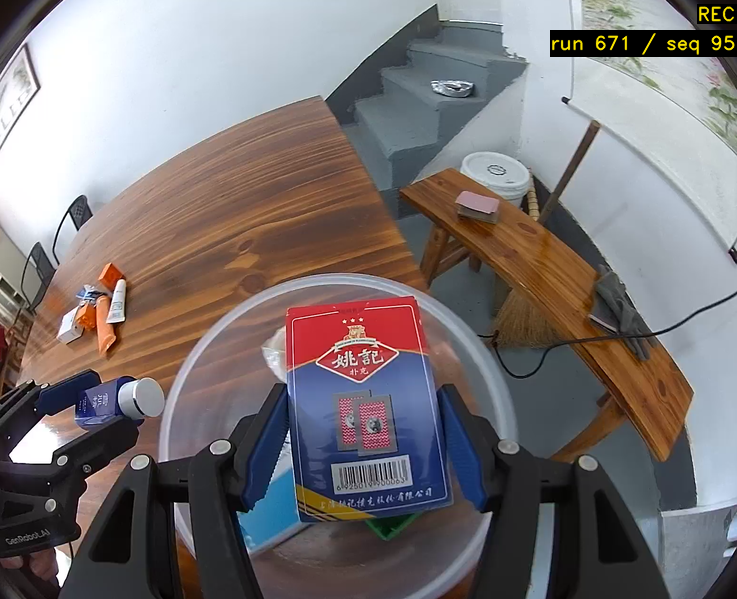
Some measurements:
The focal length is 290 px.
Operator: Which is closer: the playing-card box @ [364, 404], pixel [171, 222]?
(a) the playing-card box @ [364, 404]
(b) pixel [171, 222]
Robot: (a)
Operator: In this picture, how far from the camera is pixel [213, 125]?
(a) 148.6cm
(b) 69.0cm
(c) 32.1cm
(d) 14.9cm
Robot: (a)
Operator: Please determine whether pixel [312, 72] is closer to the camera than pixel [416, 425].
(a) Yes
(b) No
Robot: (b)
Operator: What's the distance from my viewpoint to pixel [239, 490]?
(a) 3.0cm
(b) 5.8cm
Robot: (b)
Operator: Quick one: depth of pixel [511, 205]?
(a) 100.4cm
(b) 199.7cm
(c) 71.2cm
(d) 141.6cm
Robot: (c)
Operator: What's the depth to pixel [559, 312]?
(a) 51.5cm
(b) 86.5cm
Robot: (a)
